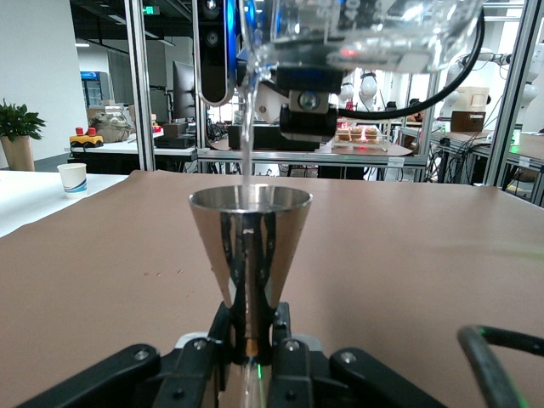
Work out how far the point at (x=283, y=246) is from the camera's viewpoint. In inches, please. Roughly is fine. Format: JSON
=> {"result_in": 4}
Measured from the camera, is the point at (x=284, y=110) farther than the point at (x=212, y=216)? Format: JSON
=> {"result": true}
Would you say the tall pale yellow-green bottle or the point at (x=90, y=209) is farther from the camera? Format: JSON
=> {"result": null}
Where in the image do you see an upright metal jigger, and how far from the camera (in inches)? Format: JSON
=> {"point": [249, 246], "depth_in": 4}
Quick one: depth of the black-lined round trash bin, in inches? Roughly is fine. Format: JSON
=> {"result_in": null}
